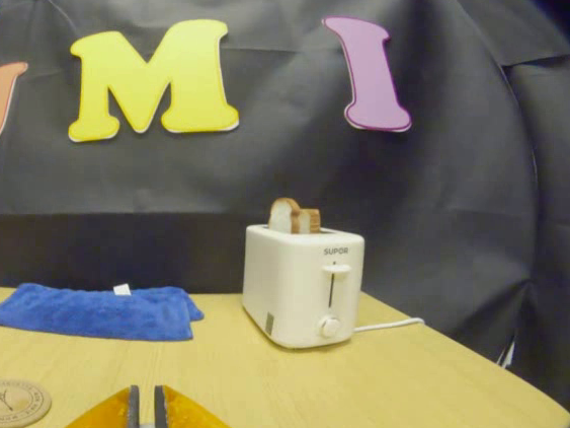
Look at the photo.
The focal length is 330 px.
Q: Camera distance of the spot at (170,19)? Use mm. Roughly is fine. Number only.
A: 649
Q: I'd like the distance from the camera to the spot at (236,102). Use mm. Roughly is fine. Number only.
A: 647
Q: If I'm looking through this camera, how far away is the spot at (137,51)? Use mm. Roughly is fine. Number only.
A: 634
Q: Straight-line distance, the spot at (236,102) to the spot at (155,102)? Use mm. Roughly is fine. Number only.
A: 167
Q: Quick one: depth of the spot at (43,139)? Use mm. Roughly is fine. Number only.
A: 588
